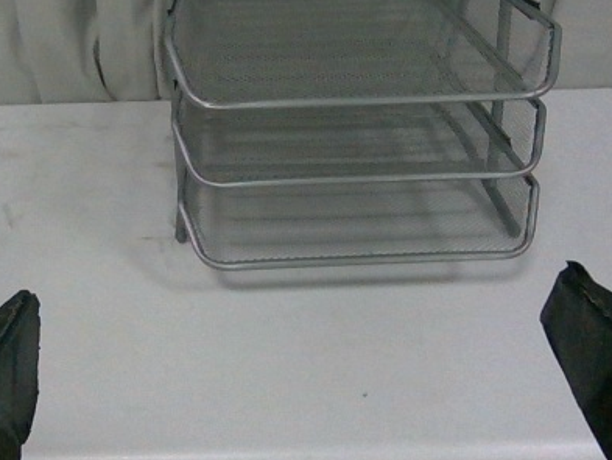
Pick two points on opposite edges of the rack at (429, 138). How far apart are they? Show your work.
True span: about 24.6 cm
Opposite edges: (173, 78), (556, 64)
Span in the image = sqrt((556 - 173)^2 + (78 - 64)^2) = 383 px
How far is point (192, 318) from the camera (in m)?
0.452
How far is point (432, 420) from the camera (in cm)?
37.5
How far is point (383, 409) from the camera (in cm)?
38.4
